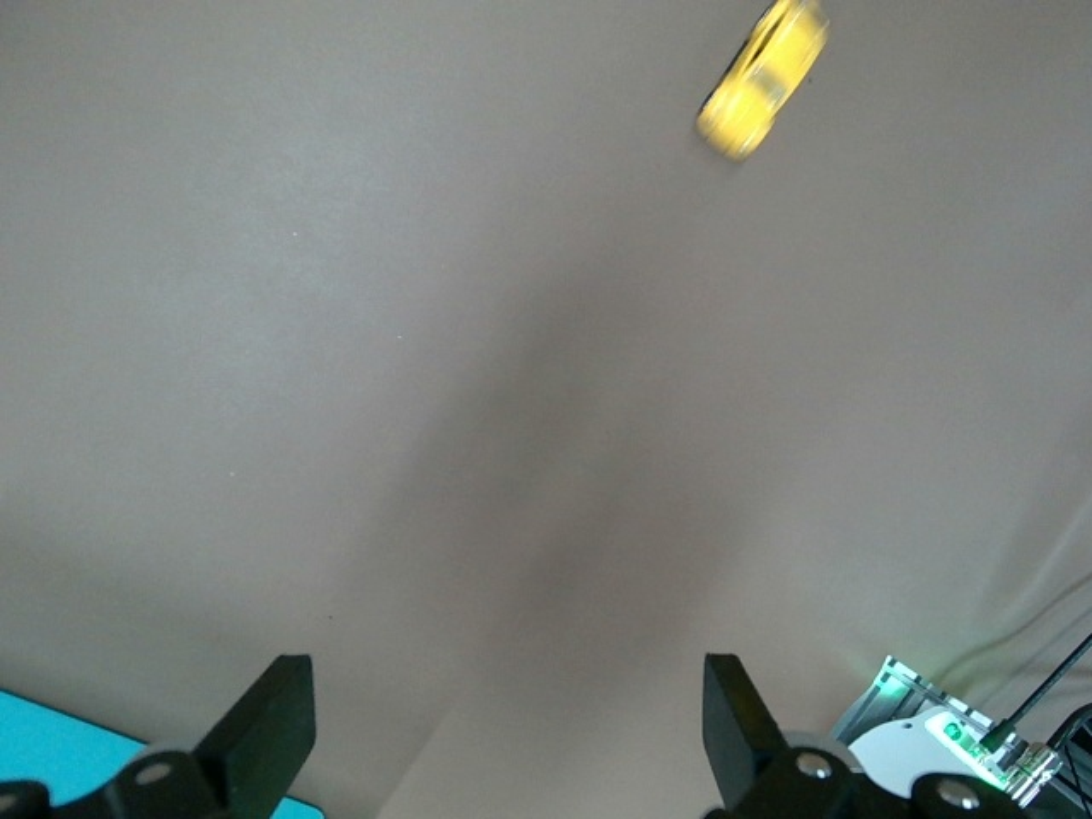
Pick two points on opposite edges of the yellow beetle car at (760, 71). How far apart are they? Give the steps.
Actual span ~ 4.7 cm
Endpoints: (737, 56), (790, 91)
Span in the image = sqrt((790 - 737)**2 + (91 - 56)**2) = 64 px
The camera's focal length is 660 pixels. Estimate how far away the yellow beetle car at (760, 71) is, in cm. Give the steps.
Depth = focal length * actual span / span in the image = 660 * 4.7 / 64 = 48.5 cm
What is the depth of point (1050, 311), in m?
0.57
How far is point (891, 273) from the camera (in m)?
0.53
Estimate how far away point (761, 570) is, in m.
0.56
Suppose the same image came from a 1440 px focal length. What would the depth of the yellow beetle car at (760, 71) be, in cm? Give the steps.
Depth = focal length * actual span / span in the image = 1440 * 4.7 / 64 = 105.8 cm
